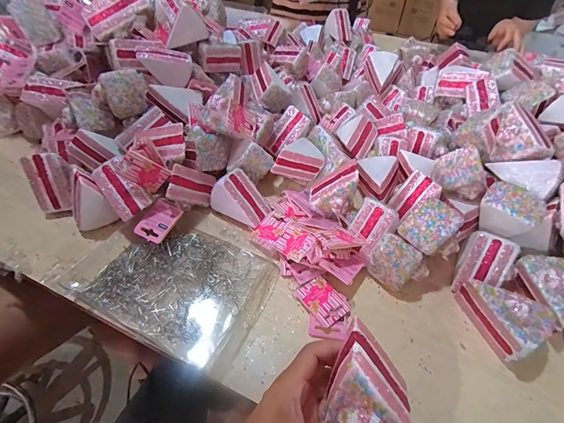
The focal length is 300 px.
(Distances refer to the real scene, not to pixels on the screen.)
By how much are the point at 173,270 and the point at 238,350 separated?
0.467ft

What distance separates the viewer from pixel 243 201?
0.46 meters

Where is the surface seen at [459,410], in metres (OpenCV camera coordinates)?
(0.192, 0.215, 0.323)

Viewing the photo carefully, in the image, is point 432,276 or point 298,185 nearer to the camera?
point 432,276

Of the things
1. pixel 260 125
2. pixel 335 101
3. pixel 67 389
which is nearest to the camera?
pixel 260 125

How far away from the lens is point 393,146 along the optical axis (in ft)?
1.78

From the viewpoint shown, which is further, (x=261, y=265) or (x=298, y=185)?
(x=298, y=185)

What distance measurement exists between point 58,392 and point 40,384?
0.07 metres

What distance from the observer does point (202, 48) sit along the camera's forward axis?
62.4cm

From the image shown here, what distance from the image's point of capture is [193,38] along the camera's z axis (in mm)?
619

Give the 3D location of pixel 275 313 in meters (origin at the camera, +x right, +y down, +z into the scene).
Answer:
(-0.008, 0.132, 0.388)

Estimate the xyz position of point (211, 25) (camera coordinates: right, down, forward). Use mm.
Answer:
(-160, -423, 682)

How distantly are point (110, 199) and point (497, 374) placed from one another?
0.55m

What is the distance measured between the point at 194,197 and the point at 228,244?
92 mm

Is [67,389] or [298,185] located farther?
[67,389]

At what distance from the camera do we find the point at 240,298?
401mm

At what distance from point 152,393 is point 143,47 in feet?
2.05

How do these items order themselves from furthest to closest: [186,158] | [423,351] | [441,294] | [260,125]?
[260,125] → [186,158] → [441,294] → [423,351]

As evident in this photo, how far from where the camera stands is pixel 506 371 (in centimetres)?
34.7

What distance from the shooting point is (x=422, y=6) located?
2.23 meters

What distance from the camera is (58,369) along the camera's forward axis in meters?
1.03

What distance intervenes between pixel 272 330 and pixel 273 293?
0.05 meters

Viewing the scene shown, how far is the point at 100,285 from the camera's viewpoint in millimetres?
404
